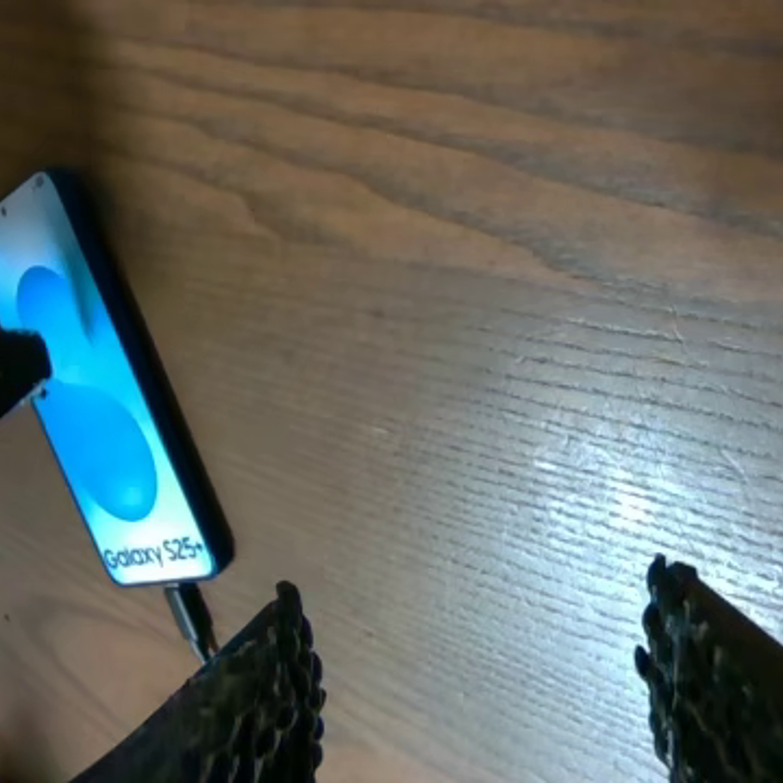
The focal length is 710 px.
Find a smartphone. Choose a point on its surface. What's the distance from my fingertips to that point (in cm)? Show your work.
Where the fingertips would meet: at (455, 647), depth: about 9.5 cm
Smartphone: at (55, 286), depth: about 25.6 cm
Forward = object depth - fingertip depth = 25.6 - 9.5 = 16.1 cm
Right of the fingertips: about -14.6 cm
Down from the fingertips: about -7.2 cm
Straight-line distance = sqrt(forward^2 + right^2 + down^2) = sqrt(16.1^2 + (-14.6)^2 + (-7.2)^2) = 22.9 cm
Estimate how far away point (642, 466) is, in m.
0.177
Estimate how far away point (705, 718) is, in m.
0.068
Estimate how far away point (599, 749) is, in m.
0.209
